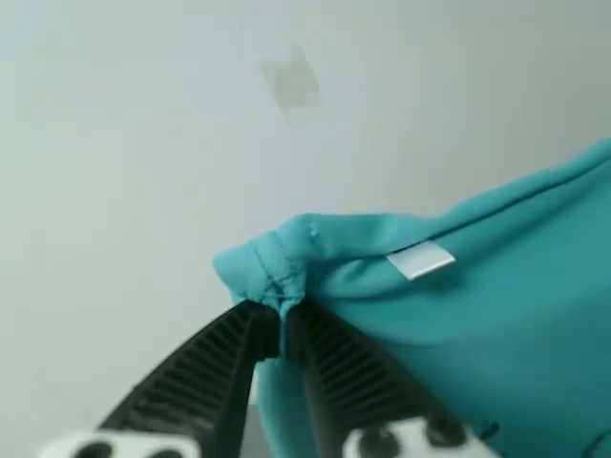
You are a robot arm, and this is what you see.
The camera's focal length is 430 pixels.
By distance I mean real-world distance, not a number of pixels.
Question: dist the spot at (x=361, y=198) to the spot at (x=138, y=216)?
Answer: approx. 287 millimetres

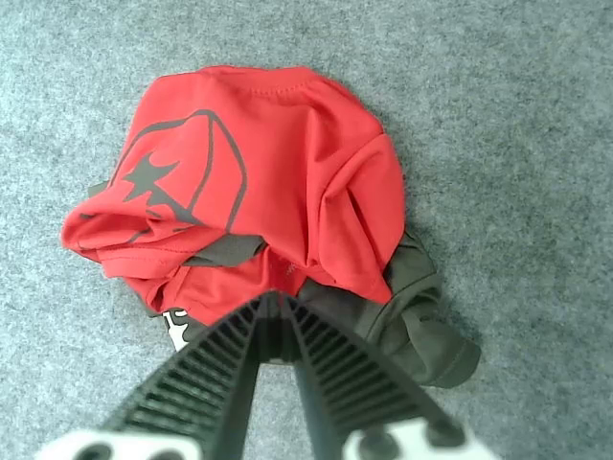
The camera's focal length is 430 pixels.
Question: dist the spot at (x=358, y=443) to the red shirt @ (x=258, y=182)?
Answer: approx. 163 millimetres

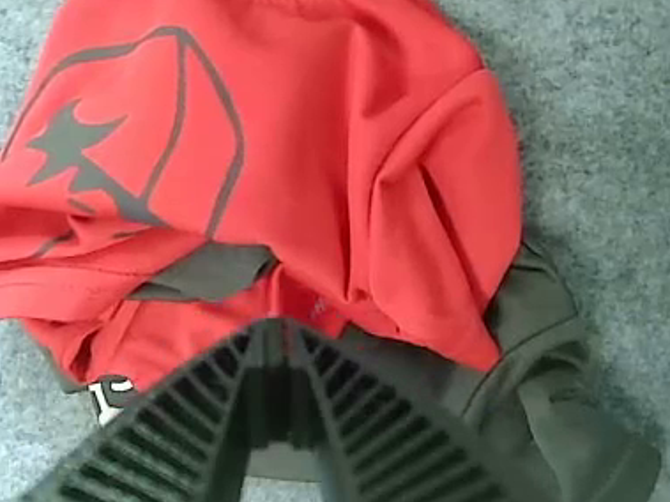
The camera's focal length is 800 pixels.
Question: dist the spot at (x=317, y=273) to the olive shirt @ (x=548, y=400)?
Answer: approx. 90 millimetres

